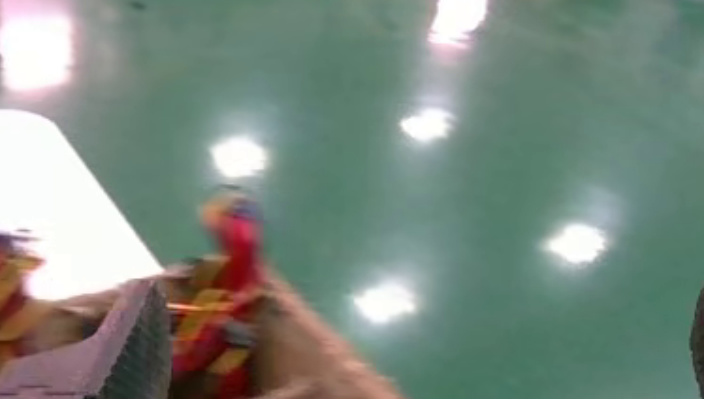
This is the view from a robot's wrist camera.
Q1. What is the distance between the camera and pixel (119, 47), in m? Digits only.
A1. 2.74

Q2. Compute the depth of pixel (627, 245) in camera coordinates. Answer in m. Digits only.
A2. 2.33

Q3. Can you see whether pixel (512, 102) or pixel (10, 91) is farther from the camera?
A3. pixel (512, 102)

